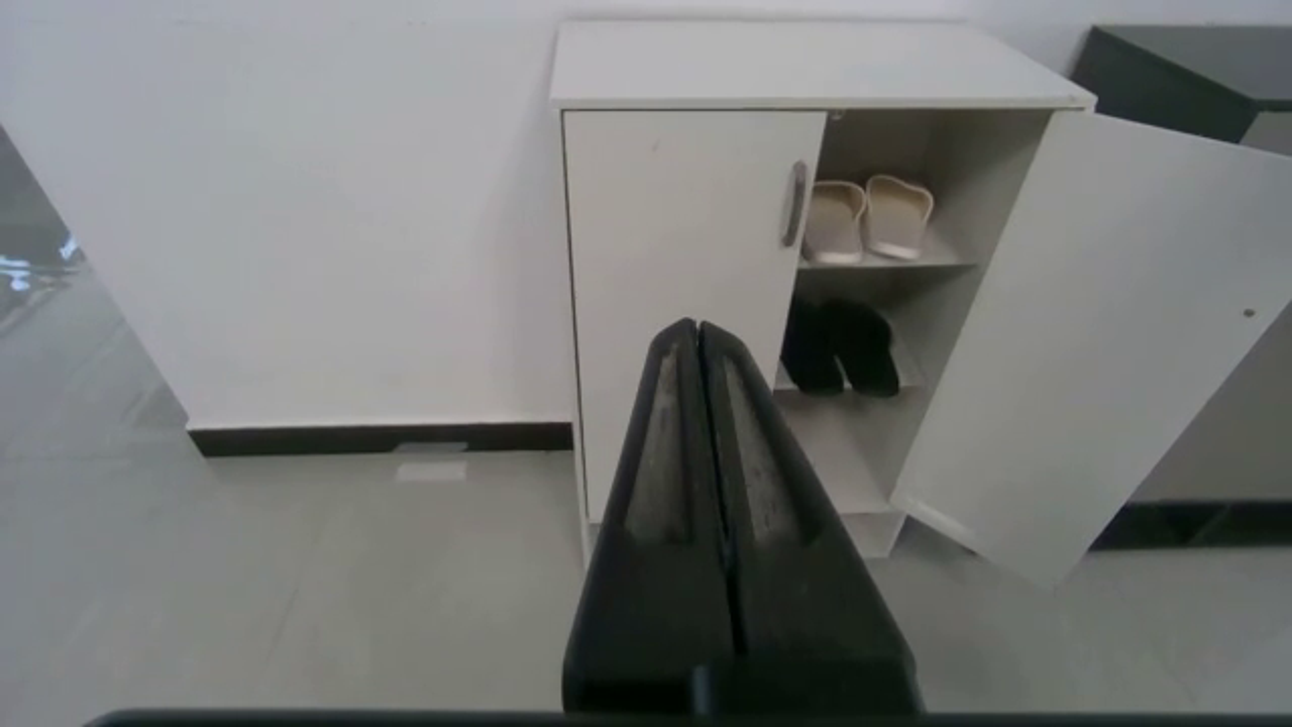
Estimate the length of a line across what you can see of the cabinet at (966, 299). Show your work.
True size ≈ 61.7 cm
Opposite edges: (571, 249), (1258, 337)
Size in pixels = √((1258 − 571)² + (337 − 249)²) = 693 px
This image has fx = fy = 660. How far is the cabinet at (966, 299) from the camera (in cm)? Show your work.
Depth = focal length × true size / size in pixels = 660 × 61.7 / 693 = 58.8 cm
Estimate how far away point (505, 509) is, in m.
1.069
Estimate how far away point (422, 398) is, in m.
1.081
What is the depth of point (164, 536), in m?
1.017
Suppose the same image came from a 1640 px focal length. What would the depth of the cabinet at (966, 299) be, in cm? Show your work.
Depth = focal length × true size / size in pixels = 1640 × 61.7 / 693 = 146.0 cm
